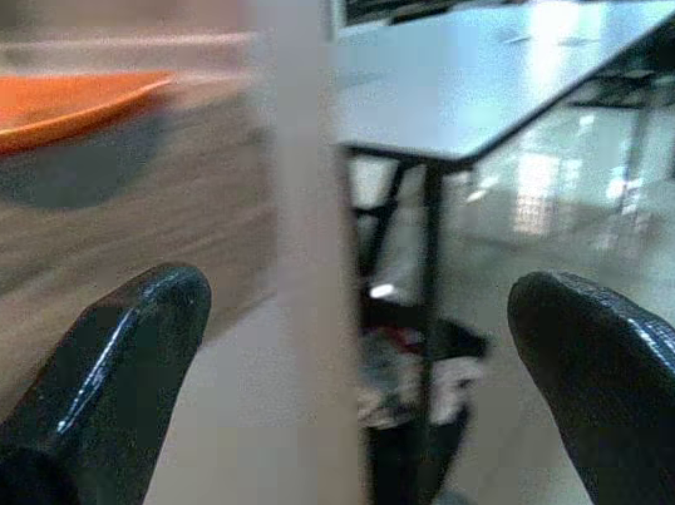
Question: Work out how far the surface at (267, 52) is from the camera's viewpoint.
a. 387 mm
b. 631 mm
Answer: a. 387 mm

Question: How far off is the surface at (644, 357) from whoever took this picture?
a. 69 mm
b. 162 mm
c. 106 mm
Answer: a. 69 mm

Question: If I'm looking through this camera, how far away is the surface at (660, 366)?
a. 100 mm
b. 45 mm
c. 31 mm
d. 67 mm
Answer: d. 67 mm

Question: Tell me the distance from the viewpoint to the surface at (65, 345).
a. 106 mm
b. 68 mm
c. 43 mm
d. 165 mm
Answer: b. 68 mm

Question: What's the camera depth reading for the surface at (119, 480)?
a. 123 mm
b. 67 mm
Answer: b. 67 mm

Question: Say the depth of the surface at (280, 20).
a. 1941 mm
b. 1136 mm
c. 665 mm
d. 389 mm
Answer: d. 389 mm

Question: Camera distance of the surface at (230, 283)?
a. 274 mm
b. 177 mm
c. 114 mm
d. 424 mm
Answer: d. 424 mm

